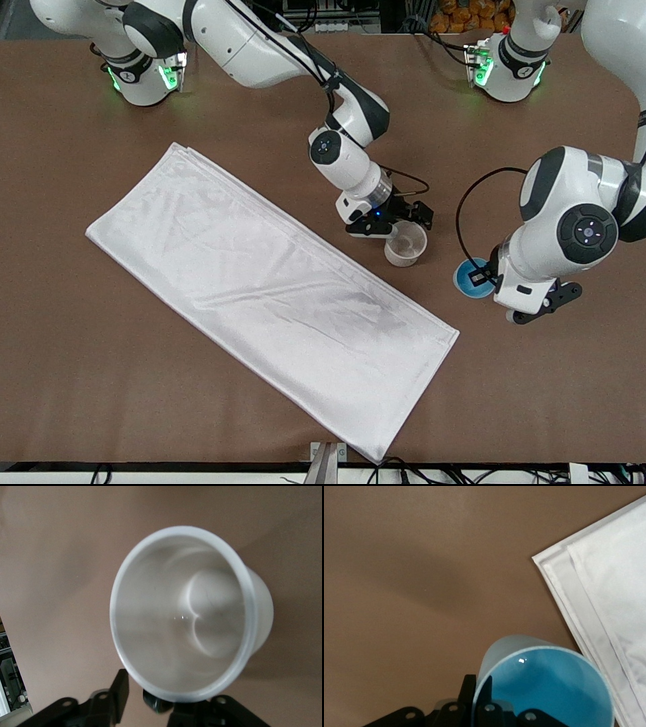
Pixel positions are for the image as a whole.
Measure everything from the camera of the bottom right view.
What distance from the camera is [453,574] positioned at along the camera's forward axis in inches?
13.03

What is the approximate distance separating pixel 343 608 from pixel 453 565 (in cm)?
17.5

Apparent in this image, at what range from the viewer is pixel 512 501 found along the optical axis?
303 millimetres

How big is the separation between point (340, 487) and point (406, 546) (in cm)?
10.8

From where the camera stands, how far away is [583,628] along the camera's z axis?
12.87 inches

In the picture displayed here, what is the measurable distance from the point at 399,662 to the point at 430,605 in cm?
10.4

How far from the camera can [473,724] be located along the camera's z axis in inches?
4.87

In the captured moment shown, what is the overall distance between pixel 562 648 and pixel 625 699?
0.28 m

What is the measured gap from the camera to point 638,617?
0.32 m

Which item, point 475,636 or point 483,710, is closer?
point 483,710

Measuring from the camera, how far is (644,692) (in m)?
0.34

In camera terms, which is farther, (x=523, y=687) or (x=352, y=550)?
(x=352, y=550)

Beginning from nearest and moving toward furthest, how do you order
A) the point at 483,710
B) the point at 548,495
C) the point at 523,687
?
the point at 483,710, the point at 523,687, the point at 548,495

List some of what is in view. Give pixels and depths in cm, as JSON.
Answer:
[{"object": "cup", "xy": [554, 696], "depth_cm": 18.8}]

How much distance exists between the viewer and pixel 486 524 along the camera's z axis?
313mm

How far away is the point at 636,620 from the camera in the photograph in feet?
1.04

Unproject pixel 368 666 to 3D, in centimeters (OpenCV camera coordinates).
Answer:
(-17.8, 9.2, 37.9)

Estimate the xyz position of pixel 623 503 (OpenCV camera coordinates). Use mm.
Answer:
(168, -125, 288)
